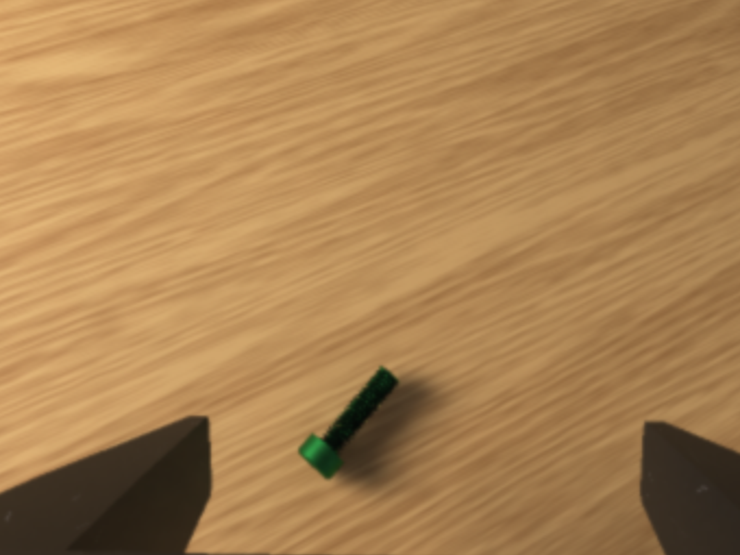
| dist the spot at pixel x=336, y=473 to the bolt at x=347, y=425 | 0.6 inches. |
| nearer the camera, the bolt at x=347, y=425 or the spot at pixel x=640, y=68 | The bolt at x=347, y=425. |
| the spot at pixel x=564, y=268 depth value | 8.4 inches. |
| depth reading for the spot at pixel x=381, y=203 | 8.4 inches. |
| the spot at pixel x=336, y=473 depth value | 7.5 inches. |
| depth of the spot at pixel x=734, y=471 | 4.0 inches. |
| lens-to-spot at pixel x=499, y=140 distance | 8.8 inches. |
